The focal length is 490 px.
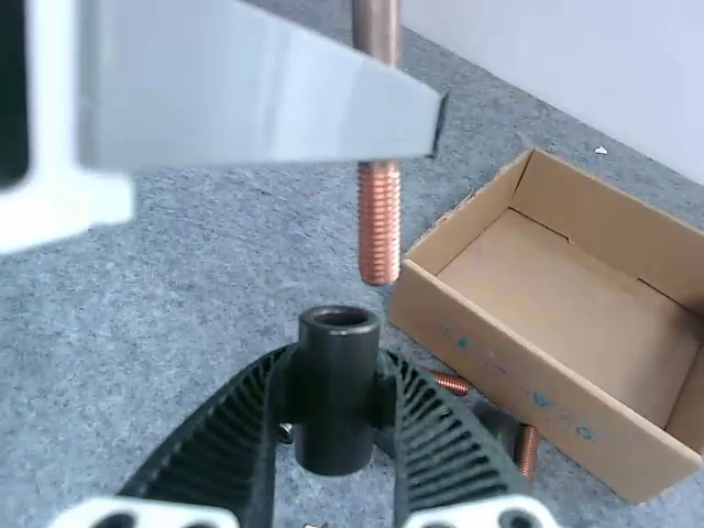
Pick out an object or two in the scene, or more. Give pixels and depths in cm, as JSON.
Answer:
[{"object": "black sleeve", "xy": [332, 385], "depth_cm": 10.8}]

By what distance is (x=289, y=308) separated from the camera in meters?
0.29

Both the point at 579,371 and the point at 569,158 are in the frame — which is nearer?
the point at 579,371

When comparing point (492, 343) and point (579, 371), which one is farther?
point (579, 371)

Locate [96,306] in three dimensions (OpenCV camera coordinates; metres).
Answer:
(-0.147, 0.023, 0.272)

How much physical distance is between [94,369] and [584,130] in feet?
1.45

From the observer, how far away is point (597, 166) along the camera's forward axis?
42.7cm

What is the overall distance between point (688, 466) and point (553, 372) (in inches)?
2.42

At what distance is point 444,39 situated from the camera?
0.55 metres

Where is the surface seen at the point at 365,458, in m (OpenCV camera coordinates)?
(0.000, 0.045, 0.117)

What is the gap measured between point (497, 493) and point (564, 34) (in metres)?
0.48

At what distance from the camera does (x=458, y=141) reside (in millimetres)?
426

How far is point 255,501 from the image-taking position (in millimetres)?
79

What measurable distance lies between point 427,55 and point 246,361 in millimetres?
406

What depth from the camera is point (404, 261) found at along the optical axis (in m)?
0.25

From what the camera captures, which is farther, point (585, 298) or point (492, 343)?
point (585, 298)

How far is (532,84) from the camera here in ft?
1.63

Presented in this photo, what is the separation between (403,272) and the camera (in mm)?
252
